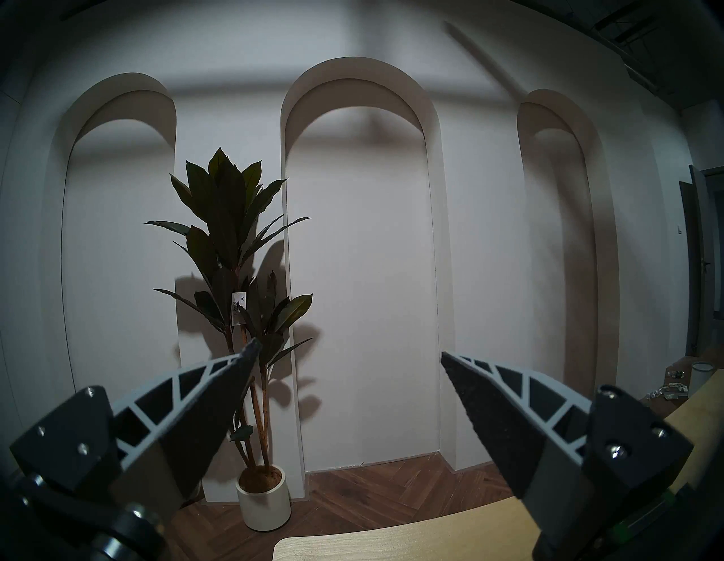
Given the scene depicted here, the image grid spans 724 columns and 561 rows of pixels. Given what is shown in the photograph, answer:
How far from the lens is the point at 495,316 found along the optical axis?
54.08 inches

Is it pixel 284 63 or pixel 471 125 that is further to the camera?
pixel 471 125

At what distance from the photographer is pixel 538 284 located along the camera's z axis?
1.642 m

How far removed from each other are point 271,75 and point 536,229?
5.718 feet

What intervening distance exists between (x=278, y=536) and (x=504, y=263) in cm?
164.7

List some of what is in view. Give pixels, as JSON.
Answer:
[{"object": "potted plant", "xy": [243, 274]}]

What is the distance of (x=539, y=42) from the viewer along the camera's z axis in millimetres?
1470

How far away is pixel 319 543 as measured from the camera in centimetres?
28.8

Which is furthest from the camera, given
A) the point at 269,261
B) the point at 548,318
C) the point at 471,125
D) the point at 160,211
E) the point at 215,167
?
the point at 548,318

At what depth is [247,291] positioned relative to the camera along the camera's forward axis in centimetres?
107.7

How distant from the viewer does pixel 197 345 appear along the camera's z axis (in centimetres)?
114.6

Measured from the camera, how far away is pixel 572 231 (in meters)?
1.691

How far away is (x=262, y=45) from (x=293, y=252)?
105.8cm

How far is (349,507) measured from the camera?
1133 millimetres

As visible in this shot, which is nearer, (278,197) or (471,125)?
(278,197)

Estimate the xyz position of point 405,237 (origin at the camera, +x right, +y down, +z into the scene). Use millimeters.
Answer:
(272, -222, 1493)

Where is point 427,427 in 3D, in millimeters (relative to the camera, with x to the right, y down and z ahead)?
(414, 858, 1514)

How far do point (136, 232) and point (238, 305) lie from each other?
2.586 feet
